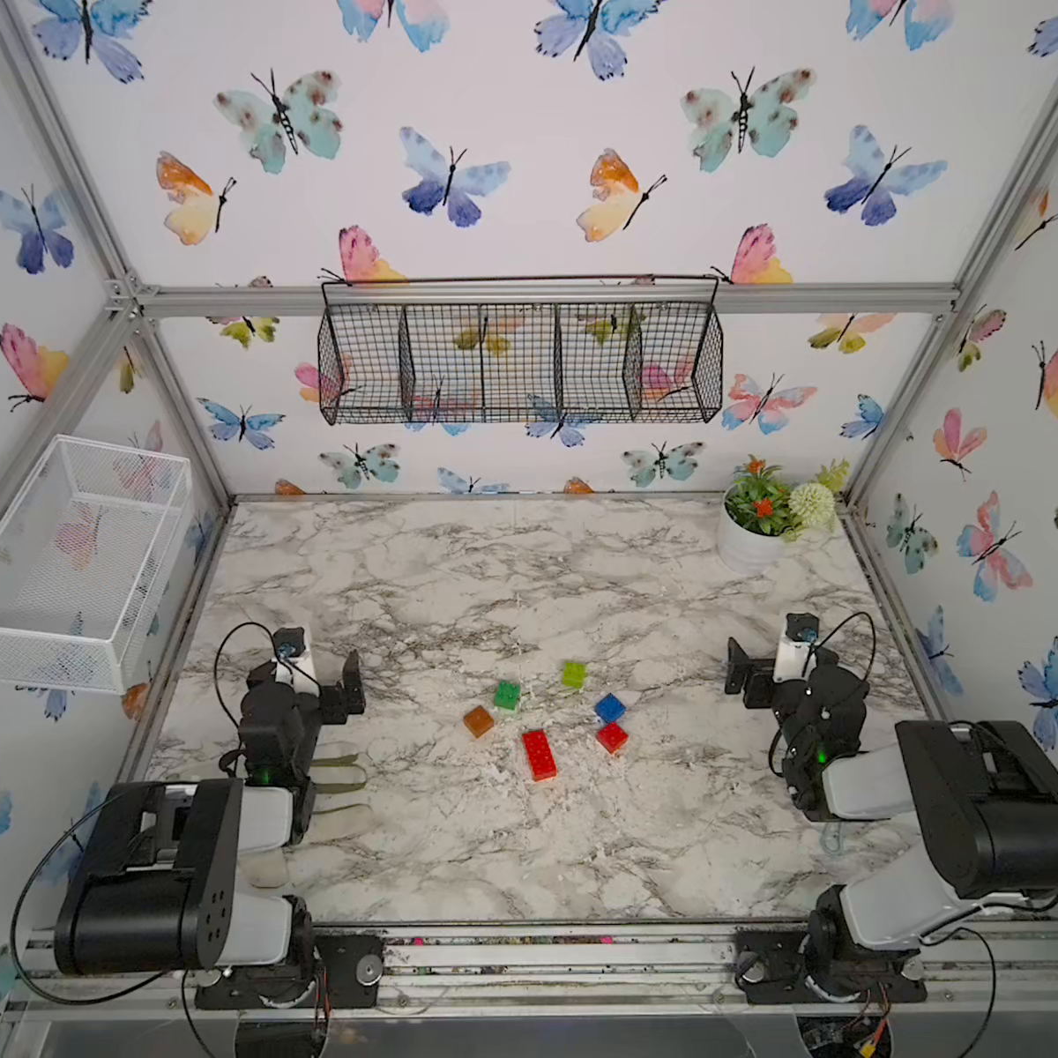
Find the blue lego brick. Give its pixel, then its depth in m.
(607, 707), 0.952 m
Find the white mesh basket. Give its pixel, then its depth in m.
(78, 564), 0.880 m
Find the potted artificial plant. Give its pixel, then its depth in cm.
(760, 513), 100.4 cm
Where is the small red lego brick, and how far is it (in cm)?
(612, 735), 92.2 cm
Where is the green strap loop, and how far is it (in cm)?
(335, 761), 91.0 cm
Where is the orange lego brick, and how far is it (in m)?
(477, 721), 0.937 m
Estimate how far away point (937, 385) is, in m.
1.050
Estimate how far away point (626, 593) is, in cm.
110.2
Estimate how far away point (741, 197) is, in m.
0.873
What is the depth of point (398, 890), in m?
0.815
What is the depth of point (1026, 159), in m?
0.814
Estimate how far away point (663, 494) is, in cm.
127.3
